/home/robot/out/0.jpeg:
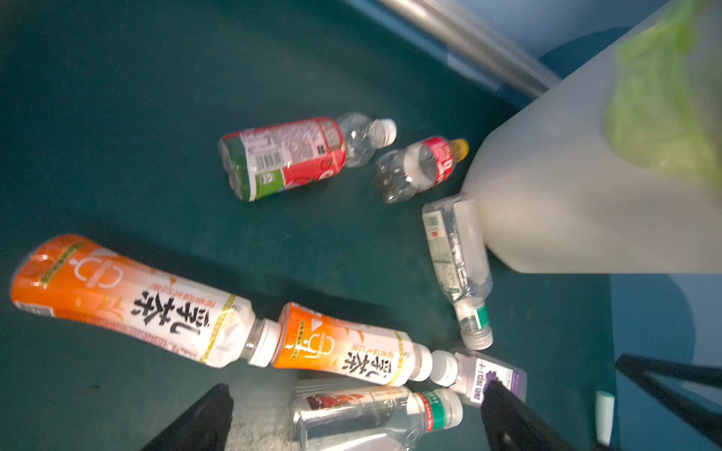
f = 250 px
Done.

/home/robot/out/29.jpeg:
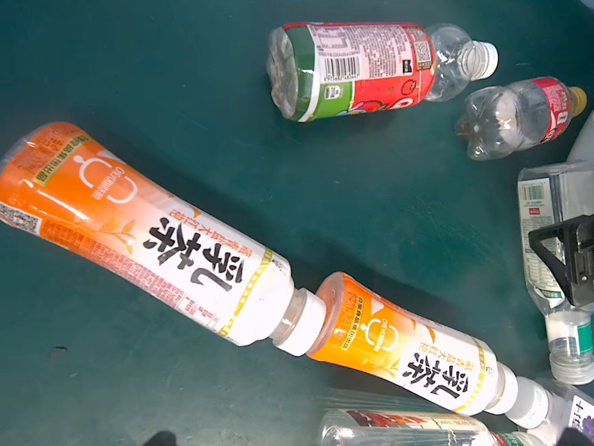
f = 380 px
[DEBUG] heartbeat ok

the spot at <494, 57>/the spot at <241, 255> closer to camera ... the spot at <241, 255>
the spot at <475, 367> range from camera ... 10 inches
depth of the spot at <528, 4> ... 15 inches
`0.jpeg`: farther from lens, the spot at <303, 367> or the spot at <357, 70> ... the spot at <357, 70>
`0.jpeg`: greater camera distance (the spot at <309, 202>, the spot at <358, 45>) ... the spot at <358, 45>
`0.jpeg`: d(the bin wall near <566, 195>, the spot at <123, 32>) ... 19 inches
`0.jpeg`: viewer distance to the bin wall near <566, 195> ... 11 inches
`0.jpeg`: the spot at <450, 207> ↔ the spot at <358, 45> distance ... 10 inches
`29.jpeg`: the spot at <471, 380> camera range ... 10 inches
